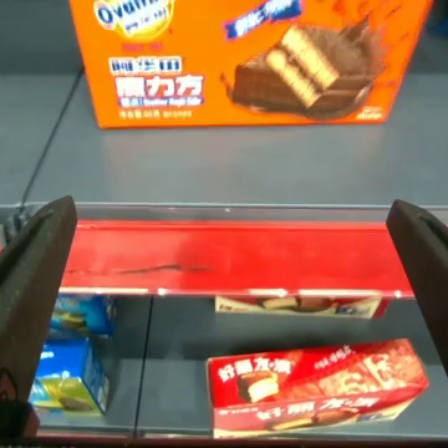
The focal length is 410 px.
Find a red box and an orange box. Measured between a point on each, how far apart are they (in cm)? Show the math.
Red box: pixel (327, 386), depth ~ 46.9 cm
Orange box: pixel (198, 62), depth ~ 23.9 cm
Offset in the image plane ~ 31.9 cm
Depth offset = 46.9 - 23.9 = 23.0 cm
Distance = sqrt(offset in the image plane**2 + depth offset**2) = sqrt(31.9**2 + 23.0**2) = 39.3 cm
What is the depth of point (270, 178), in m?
0.236
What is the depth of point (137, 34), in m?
0.227
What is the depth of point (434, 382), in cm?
56.8
